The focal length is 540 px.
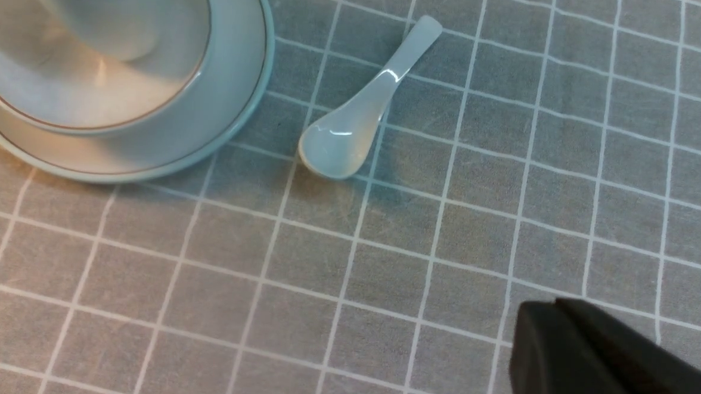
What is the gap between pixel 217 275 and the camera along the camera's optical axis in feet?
1.038

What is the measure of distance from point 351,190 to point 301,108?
63 millimetres

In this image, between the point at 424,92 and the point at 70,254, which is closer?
the point at 70,254

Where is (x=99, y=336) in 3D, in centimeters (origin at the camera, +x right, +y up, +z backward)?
(-13.9, -7.7, -30.2)

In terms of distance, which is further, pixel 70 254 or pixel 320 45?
pixel 320 45

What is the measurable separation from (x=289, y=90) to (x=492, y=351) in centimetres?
20.6

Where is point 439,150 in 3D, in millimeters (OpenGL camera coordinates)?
(58, 30, -352)

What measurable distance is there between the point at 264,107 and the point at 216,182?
57 millimetres

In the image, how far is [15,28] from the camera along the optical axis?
0.286 metres

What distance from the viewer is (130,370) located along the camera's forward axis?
29.9cm

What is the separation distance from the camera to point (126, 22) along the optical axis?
0.270 m

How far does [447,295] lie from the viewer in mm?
328

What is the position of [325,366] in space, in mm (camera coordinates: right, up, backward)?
(-14, -97, -310)

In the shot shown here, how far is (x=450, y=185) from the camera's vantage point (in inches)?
13.64

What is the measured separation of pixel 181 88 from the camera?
294 mm

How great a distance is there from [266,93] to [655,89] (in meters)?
0.272

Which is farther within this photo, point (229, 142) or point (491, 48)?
point (491, 48)

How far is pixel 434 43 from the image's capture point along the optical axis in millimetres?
372

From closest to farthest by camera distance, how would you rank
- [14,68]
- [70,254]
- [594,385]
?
[594,385]
[14,68]
[70,254]

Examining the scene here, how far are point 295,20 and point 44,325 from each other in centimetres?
23.9

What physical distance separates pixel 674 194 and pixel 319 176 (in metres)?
0.240

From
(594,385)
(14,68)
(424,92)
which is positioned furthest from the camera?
(424,92)

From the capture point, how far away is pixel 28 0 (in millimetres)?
290
